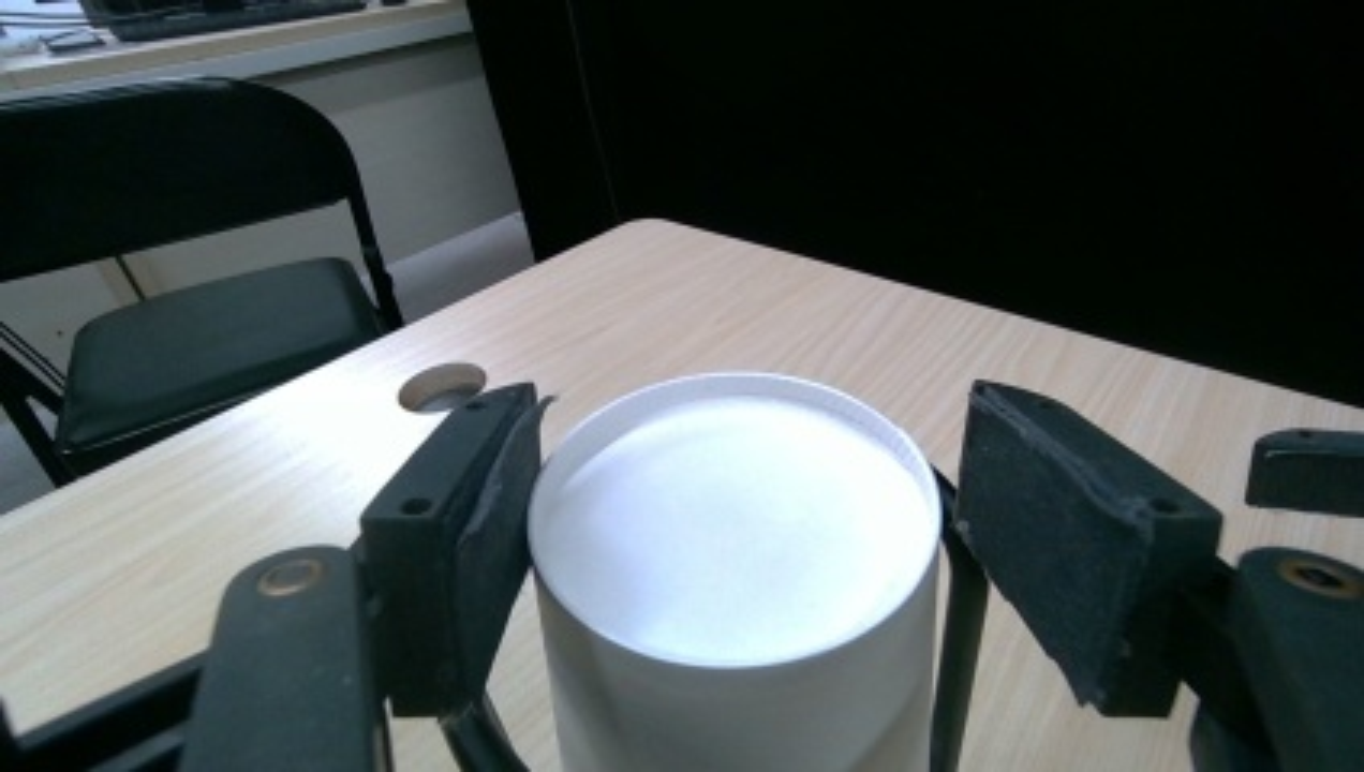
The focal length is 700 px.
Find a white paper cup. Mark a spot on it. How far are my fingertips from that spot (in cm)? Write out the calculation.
Where the fingertips would meet: at (742, 432), depth ≈ 11.4 cm
White paper cup: at (735, 516), depth ≈ 9.0 cm
Ahead = object depth - fingertip depth = 9.0 - 11.4 = -2.4 cm
Right of the fingertips ≈ -0.3 cm
Down from the fingertips ≈ 0.9 cm
Distance = √(ahead² + right² + down²) = √((-2.4)² + (-0.3)² + 0.9²) = 2.6 cm
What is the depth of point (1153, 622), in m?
0.068
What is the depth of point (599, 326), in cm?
44.0
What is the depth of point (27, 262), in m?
0.721
